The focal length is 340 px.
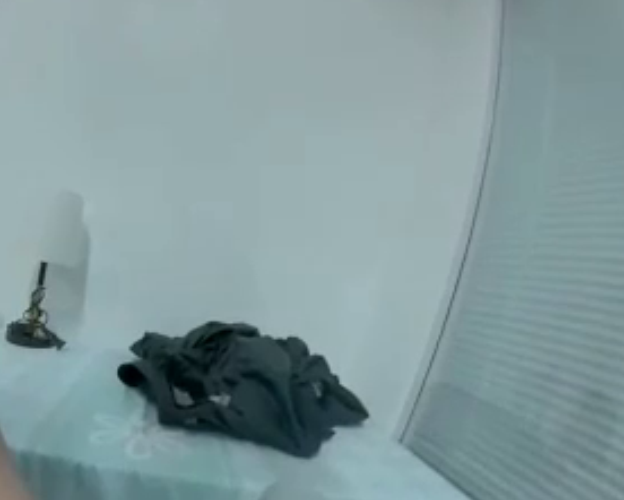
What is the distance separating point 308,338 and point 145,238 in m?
0.548

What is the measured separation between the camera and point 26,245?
759 mm

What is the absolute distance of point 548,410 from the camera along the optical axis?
53.3 centimetres

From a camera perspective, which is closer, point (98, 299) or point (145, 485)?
point (145, 485)

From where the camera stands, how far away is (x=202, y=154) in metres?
0.950

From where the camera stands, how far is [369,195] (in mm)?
1113

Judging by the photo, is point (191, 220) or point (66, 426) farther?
point (191, 220)

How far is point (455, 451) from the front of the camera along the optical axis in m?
0.655

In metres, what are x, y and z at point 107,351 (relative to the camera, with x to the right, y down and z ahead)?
(-0.529, 0.235, 0.758)

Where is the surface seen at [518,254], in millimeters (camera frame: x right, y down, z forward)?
(450, -15, 746)

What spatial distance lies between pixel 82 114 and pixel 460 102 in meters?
1.049

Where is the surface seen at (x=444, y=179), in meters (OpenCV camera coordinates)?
(0.368, -0.206, 1.014)

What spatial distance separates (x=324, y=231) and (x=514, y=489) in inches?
31.46

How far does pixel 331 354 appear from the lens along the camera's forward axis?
103.4 centimetres

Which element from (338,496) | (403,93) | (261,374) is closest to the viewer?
(338,496)

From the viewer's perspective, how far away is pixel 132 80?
35.58 inches

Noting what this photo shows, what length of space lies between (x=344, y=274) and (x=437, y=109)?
61.6cm

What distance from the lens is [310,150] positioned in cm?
105.7

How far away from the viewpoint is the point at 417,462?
0.641m

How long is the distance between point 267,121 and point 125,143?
1.296ft

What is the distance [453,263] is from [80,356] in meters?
0.948

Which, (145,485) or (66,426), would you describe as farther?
(66,426)

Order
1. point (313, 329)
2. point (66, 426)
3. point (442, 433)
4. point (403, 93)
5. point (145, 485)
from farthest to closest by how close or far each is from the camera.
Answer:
point (403, 93) > point (313, 329) > point (442, 433) > point (66, 426) > point (145, 485)
